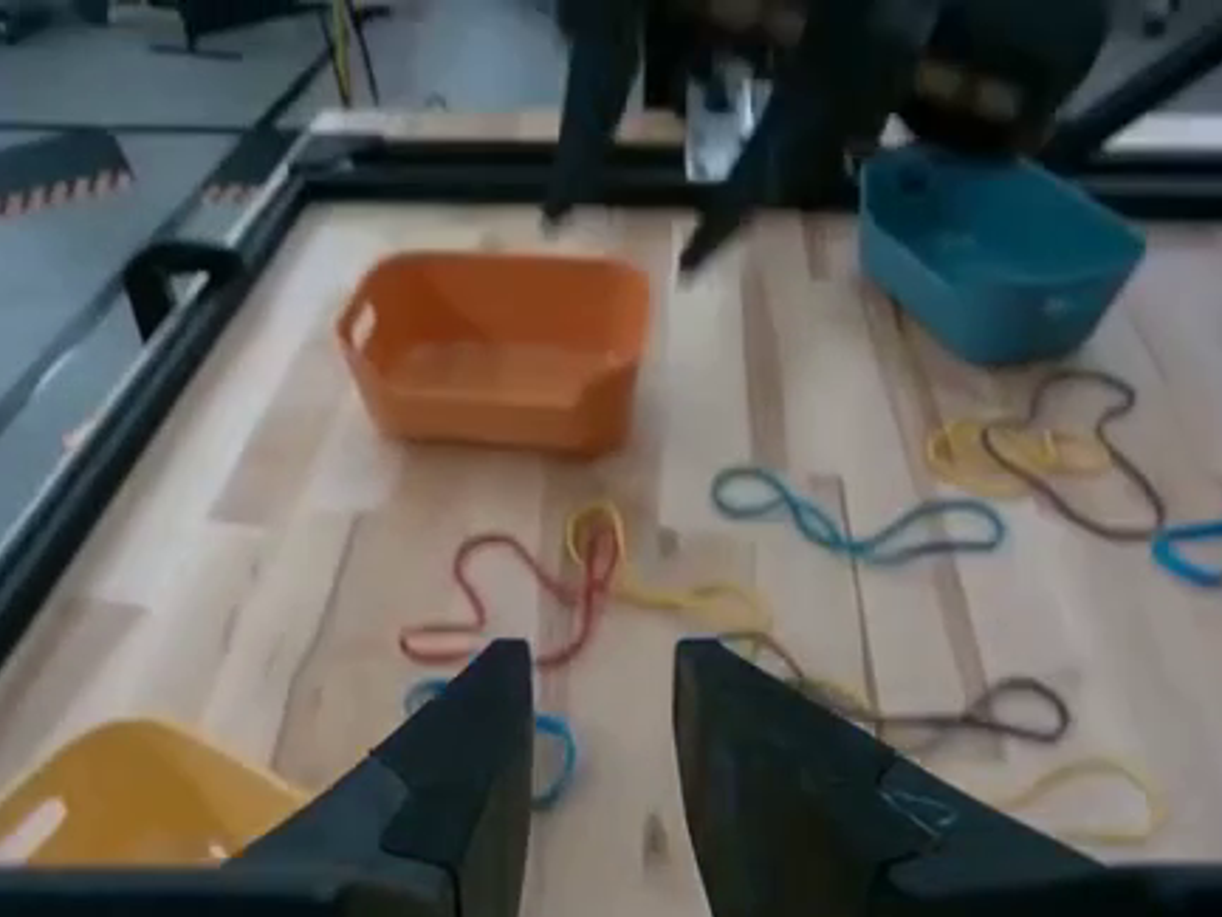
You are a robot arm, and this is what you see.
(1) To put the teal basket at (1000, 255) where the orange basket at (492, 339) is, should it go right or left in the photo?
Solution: left
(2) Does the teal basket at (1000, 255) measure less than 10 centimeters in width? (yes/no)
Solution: no
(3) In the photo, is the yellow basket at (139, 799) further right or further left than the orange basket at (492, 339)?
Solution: left
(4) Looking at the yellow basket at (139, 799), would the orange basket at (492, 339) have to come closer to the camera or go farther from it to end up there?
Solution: closer
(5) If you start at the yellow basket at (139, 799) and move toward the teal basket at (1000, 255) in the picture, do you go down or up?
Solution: up
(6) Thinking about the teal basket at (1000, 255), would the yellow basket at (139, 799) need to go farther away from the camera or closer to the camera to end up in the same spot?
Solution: farther
